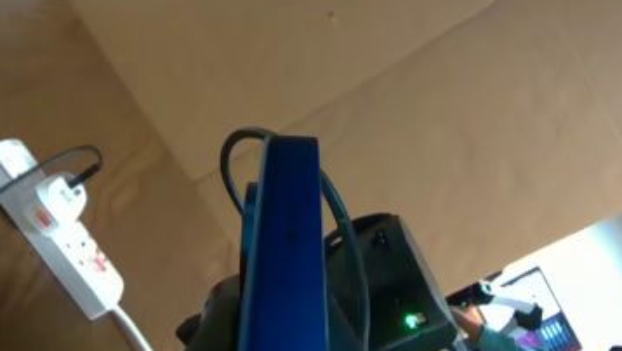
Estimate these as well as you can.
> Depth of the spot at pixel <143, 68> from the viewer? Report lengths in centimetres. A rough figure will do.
about 94 cm
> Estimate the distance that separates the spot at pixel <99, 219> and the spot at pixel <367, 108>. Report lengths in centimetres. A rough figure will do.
about 46 cm
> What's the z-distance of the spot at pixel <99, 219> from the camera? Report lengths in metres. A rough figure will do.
about 0.70 m
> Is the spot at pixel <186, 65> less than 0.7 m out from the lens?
no
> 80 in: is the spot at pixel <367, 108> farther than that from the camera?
no
